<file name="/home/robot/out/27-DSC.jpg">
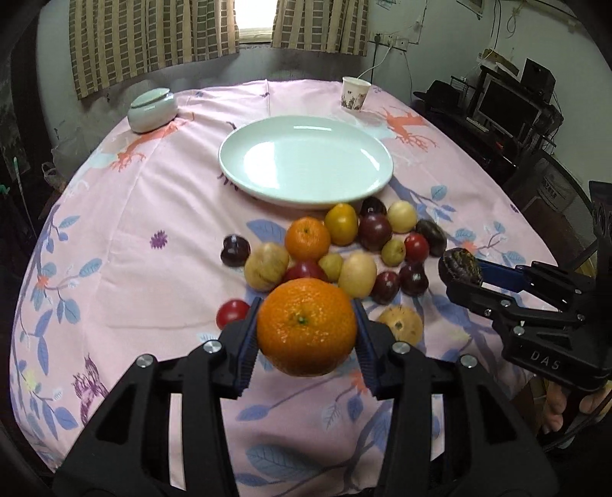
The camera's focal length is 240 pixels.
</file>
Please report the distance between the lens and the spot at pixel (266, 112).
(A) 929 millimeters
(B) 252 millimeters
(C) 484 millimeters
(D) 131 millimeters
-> (C) 484 millimeters
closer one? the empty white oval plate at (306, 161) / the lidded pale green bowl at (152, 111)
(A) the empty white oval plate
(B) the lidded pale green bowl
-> (A) the empty white oval plate
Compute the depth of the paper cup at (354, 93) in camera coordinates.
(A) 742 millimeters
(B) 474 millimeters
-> (B) 474 millimeters
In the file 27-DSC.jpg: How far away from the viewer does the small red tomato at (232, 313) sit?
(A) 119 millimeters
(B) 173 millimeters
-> (B) 173 millimeters
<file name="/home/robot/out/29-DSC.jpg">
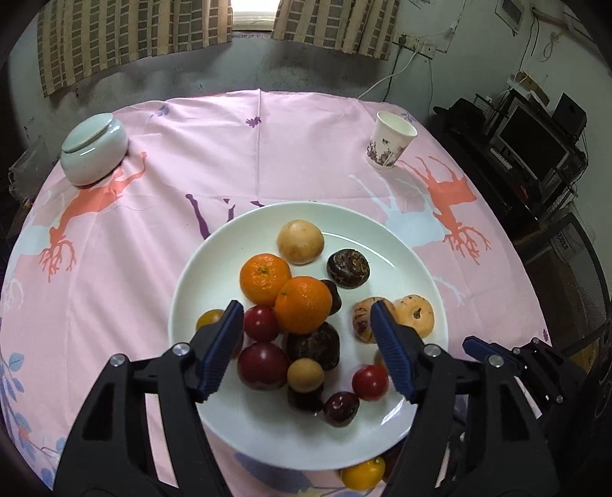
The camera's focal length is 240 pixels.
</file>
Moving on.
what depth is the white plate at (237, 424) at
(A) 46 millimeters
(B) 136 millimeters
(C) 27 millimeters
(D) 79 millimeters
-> (B) 136 millimeters
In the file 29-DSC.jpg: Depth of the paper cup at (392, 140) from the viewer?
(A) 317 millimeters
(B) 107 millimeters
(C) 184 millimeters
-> (A) 317 millimeters
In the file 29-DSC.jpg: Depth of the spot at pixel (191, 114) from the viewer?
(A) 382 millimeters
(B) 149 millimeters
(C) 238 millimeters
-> (A) 382 millimeters
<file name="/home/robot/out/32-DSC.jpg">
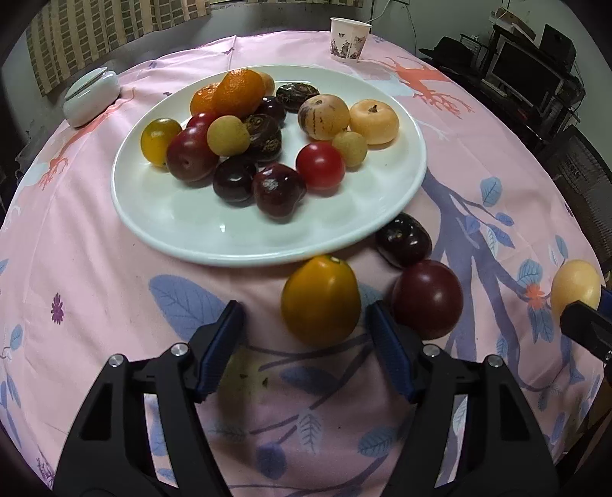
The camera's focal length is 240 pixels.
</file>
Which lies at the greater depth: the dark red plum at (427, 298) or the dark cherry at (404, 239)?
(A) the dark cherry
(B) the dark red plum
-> (A) the dark cherry
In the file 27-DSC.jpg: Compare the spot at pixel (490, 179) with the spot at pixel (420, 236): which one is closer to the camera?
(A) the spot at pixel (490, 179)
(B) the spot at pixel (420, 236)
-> (B) the spot at pixel (420, 236)
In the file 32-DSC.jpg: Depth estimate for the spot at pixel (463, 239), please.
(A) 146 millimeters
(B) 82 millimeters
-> (A) 146 millimeters
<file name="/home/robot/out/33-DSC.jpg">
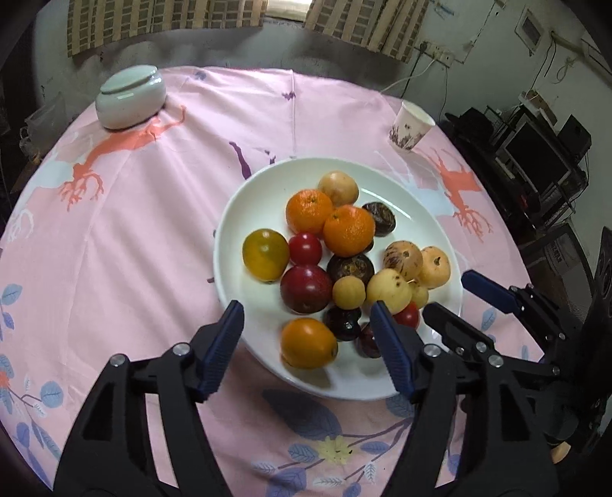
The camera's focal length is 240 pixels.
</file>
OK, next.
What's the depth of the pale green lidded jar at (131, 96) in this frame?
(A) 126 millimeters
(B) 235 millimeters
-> (B) 235 millimeters
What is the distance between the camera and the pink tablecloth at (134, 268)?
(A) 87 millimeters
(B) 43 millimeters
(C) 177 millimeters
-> (C) 177 millimeters
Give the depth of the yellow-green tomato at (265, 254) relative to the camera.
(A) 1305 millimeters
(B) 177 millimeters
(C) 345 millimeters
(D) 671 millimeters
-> (B) 177 millimeters
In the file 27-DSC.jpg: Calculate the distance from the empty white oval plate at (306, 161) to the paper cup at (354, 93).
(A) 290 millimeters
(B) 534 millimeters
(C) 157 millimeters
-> (A) 290 millimeters
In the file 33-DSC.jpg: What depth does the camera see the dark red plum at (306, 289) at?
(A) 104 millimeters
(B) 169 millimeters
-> (B) 169 millimeters
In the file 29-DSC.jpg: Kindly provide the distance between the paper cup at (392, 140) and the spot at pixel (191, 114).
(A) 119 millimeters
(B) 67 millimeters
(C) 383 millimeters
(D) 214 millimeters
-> (C) 383 millimeters
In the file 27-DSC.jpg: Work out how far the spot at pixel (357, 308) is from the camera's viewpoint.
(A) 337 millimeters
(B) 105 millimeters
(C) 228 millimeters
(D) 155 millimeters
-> (B) 105 millimeters
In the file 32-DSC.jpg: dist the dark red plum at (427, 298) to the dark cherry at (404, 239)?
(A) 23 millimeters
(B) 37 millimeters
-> (B) 37 millimeters
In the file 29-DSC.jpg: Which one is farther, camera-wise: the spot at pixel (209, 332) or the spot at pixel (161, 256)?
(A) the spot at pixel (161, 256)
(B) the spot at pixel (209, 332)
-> (A) the spot at pixel (161, 256)
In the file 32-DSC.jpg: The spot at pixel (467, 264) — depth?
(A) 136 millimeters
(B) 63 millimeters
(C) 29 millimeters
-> (A) 136 millimeters
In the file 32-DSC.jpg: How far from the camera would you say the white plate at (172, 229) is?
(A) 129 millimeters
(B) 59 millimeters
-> (A) 129 millimeters
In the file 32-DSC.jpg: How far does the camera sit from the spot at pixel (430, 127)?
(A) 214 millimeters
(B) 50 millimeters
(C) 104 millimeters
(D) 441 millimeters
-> (A) 214 millimeters
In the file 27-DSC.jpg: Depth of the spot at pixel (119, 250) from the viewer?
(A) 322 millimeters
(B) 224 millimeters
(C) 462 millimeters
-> (B) 224 millimeters
